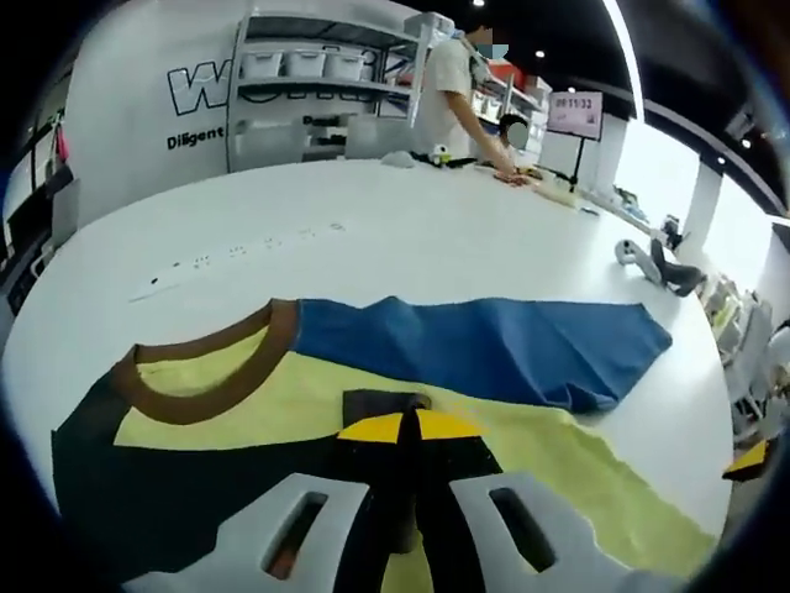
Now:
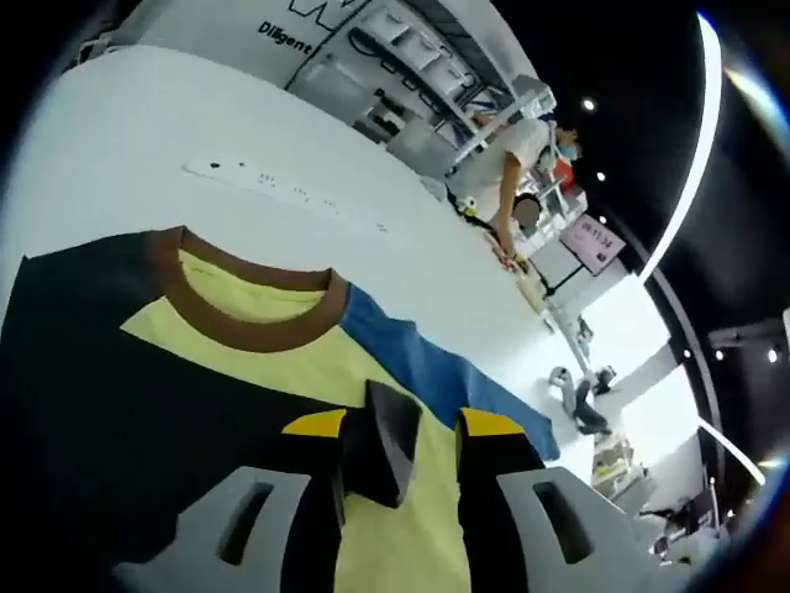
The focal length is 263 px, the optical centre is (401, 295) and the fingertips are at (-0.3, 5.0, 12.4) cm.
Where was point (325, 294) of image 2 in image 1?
[269, 328]
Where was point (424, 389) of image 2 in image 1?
[429, 365]
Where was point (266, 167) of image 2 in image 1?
[197, 252]
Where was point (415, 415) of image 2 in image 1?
[412, 412]
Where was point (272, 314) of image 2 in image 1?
[217, 376]
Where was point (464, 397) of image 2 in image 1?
[498, 342]
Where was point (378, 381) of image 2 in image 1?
[357, 388]
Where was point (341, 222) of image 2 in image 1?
[289, 249]
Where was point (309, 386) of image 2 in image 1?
[275, 429]
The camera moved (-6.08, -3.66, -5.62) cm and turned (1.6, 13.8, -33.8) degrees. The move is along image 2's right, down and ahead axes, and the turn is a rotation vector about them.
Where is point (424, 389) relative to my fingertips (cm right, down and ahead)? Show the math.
Same point in image 1: (429, 365)
Lens distortion: small
Without the rotation = (429, 365) rotated by (-1.6, -13.8, 33.8) degrees = (322, 359)
Parallax in x = 322 - 424 = -102 px
Pixels from centre = 322 - 401 = -79 px
Depth = (focal length * move right - pixels from centre * move ahead) / parallax = (263 * (-6.08) - (-79) * (-5.62)) / (-102) = (-1599.04 - 443.98) / (-102) = -2043.02 / (-102) = 20.0 cm
Right of the camera ~ 1.8 cm
Down from the camera ~ 7.5 cm
Offset = (right, down, depth) - fingertips = (1.8, 7.5, 20.0) - (-0.3, 5.0, 12.4) = (2.1, 2.5, 7.6) cm
Between the fingers? no
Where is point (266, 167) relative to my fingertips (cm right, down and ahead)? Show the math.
Same point in image 1: (197, 252)
Lens distortion: too large to triangulate
Depth by eye ~ 23.5 cm
Right of the camera ~ -14.9 cm
Down from the camera ~ -14.1 cm
Offset = (right, down, depth) - fingertips = (-14.9, -14.1, 23.5) - (-0.3, 5.0, 12.4) = (-14.6, -19.1, 11.1) cm
Between the fingers? no
